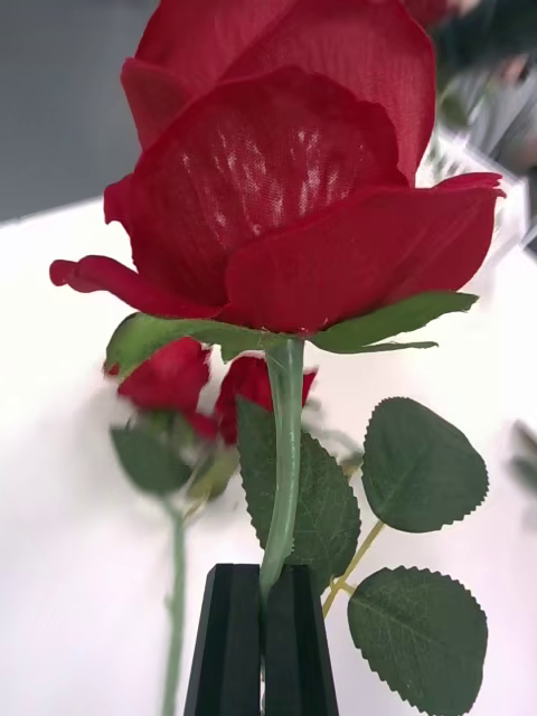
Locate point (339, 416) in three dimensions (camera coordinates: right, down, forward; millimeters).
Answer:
(74, 59, 443)

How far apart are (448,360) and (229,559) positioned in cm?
40.3

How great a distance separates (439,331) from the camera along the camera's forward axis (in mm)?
614

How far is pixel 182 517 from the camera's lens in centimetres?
32.3

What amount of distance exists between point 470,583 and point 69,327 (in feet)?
1.377

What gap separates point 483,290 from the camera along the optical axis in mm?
751

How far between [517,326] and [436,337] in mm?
220

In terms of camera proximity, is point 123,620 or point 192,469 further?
point 192,469

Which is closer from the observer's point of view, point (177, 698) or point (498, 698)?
point (177, 698)

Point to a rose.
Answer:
[280,167]

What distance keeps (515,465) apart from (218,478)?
0.367 m

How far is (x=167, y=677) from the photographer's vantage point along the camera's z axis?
0.262m

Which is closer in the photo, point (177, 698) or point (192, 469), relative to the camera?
point (177, 698)

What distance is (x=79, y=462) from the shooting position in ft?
1.039

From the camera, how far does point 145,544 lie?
302 millimetres

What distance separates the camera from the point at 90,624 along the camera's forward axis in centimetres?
26.3

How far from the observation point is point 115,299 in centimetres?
42.0

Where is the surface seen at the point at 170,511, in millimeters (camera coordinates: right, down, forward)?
(-70, 113, 322)
